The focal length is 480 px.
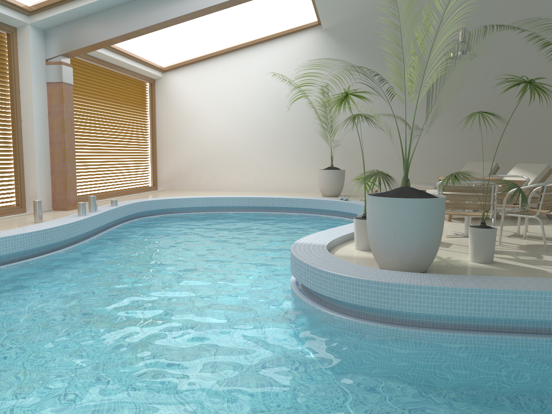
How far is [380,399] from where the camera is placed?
244 cm

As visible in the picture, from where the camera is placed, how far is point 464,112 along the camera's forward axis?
11707mm

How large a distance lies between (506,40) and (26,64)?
1034 cm

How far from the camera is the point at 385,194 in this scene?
4.10 metres

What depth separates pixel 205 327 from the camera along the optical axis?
11.3 feet

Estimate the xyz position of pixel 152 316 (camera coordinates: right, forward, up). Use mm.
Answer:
(-954, 3685, -841)

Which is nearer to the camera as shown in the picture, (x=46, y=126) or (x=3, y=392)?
(x=3, y=392)

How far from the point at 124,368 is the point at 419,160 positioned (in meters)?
10.5

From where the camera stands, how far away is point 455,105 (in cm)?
1173

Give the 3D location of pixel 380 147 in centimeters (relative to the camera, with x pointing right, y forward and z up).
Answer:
(265, 1214, 151)

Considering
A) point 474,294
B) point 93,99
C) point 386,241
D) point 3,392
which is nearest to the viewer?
point 3,392

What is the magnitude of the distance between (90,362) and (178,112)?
10778 mm

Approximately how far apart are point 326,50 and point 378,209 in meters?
9.11

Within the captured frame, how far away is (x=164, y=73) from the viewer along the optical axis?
42.3 ft

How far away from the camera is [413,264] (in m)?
3.91

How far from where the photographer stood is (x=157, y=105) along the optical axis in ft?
42.7

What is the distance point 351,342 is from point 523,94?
2922 mm

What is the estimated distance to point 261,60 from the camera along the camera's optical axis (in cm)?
1241

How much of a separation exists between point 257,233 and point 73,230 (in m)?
2.72

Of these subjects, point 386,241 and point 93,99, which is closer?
point 386,241

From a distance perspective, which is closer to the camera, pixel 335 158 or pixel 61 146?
pixel 61 146

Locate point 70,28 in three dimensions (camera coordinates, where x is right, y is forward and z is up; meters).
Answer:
(-3.41, 7.96, 2.97)

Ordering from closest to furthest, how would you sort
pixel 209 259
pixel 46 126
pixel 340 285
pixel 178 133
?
1. pixel 340 285
2. pixel 209 259
3. pixel 46 126
4. pixel 178 133
